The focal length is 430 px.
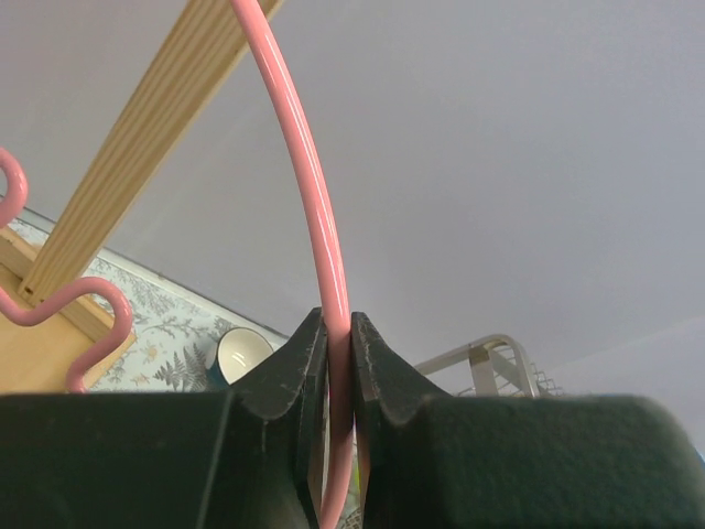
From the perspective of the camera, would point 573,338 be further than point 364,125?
Yes

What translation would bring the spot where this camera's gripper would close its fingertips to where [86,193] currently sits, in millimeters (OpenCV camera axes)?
(-244, -89, 258)

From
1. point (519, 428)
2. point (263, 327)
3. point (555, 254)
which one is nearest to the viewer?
point (519, 428)

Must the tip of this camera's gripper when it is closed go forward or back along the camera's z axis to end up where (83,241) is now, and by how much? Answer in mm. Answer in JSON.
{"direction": "forward", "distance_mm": 296}

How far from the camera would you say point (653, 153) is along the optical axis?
22.16 inches

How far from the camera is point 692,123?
0.531m

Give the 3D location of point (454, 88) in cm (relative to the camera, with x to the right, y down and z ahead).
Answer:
(13.0, -21.2, 50.7)

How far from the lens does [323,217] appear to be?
116 millimetres

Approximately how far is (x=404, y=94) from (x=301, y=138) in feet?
1.462

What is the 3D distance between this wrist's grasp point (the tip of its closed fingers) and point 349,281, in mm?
606

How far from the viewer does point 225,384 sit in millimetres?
624

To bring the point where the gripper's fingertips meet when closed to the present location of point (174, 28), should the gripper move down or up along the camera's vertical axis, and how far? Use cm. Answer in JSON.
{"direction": "up", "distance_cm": 18.7}

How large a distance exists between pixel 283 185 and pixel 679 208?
1.902 ft

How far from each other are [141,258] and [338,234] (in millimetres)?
326

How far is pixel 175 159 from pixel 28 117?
0.566ft

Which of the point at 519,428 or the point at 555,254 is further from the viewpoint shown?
the point at 555,254

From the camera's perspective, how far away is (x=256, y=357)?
70.3 centimetres

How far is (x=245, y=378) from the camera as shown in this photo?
0.087 m

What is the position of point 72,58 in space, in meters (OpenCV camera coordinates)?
(-0.300, -0.231, 0.471)

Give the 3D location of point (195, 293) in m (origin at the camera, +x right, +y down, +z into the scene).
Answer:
(-0.260, 0.044, 0.756)

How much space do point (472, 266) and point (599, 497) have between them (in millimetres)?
727

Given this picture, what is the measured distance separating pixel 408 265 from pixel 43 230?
1.805 ft

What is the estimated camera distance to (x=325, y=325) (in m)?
0.124

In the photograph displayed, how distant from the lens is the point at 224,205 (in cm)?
63.3

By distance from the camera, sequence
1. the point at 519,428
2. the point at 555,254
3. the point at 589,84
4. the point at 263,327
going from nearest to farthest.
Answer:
the point at 519,428, the point at 589,84, the point at 555,254, the point at 263,327

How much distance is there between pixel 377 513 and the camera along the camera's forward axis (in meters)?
0.074

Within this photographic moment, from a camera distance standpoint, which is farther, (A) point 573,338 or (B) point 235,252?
(A) point 573,338
